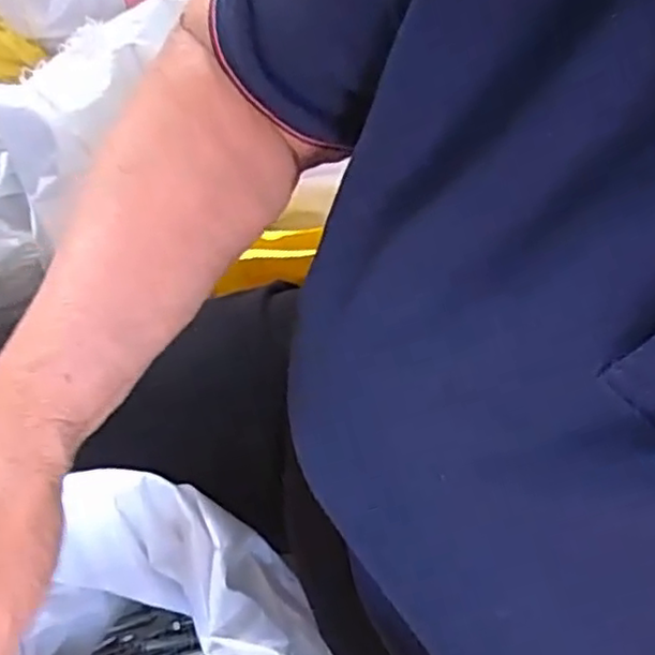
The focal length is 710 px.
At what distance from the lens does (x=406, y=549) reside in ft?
0.953

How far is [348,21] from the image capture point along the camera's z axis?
277 mm

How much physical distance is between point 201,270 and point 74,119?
16.51 inches

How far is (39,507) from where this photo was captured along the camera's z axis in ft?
0.824

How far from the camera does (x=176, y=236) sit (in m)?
0.322

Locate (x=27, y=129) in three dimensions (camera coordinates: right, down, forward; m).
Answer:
(-0.284, -0.182, 0.676)

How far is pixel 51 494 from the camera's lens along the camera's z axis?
257 mm

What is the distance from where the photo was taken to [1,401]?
266 millimetres

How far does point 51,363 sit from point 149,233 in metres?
0.075

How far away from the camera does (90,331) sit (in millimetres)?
290

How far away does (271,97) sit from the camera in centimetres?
31.8

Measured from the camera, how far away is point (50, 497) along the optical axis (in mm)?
256

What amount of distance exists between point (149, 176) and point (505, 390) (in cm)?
18.2

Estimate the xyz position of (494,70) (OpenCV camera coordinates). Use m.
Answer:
(0.051, -0.077, 0.230)

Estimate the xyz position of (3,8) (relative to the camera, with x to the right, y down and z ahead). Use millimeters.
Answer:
(-347, -335, 776)
